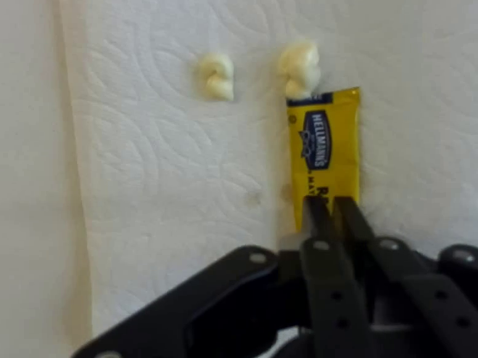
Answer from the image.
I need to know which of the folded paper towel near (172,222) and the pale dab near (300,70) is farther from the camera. The folded paper towel.
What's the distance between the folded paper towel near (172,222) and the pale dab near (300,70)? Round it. Approximately 3 inches.
